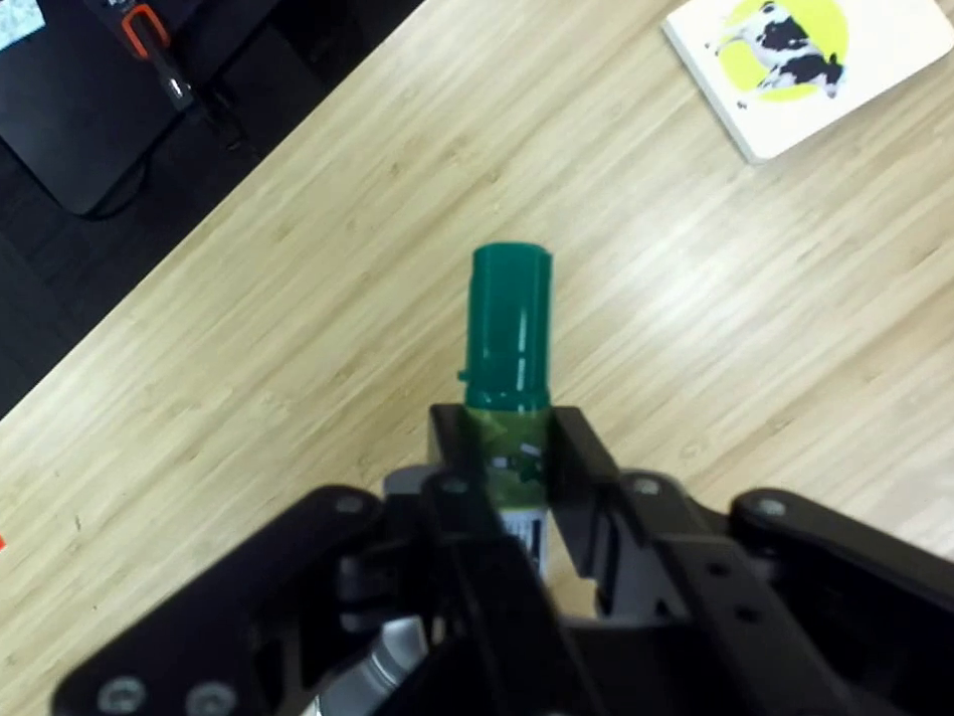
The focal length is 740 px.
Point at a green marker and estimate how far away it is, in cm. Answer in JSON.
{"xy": [511, 290], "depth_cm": 15.9}
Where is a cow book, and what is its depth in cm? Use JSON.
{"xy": [787, 58], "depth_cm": 36.6}
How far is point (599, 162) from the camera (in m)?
0.396
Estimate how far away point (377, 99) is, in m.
0.419
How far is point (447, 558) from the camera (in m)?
0.100
